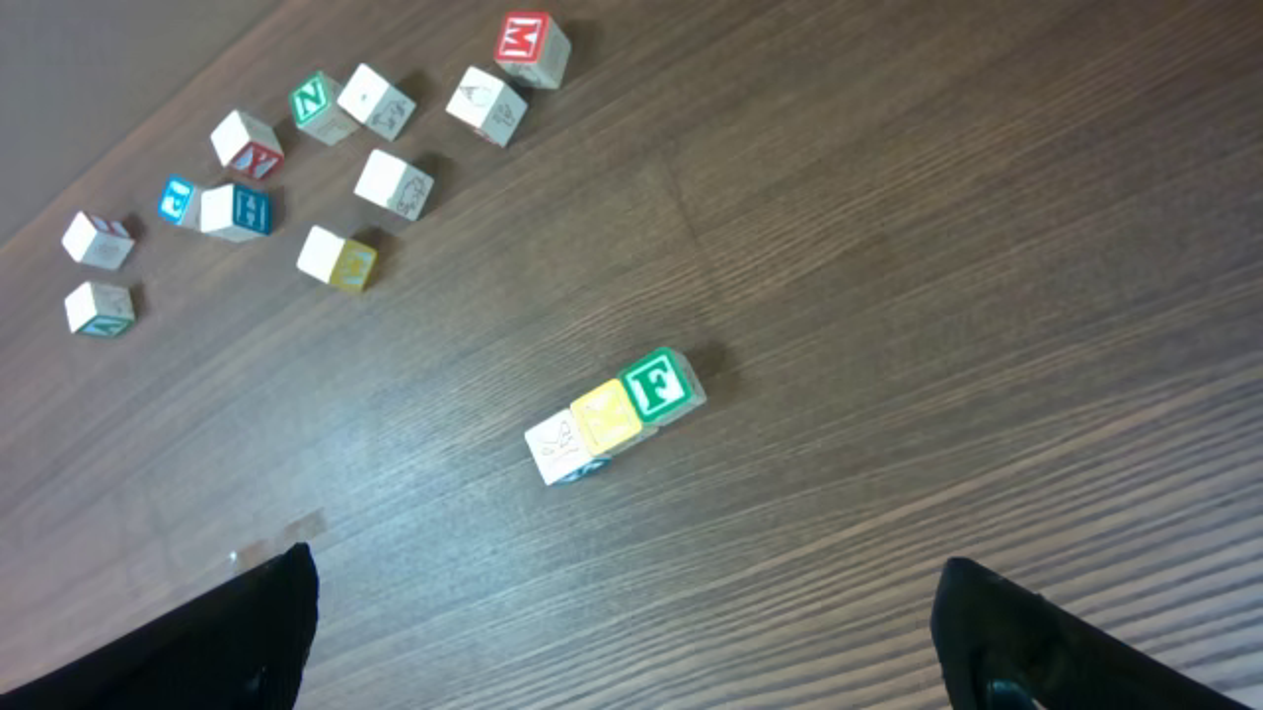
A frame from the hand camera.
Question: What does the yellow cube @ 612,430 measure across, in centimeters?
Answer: 2.9 centimeters

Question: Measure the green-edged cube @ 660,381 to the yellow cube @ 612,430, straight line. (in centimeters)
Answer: 3.4 centimeters

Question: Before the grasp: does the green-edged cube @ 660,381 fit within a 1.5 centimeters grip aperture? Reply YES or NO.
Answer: NO

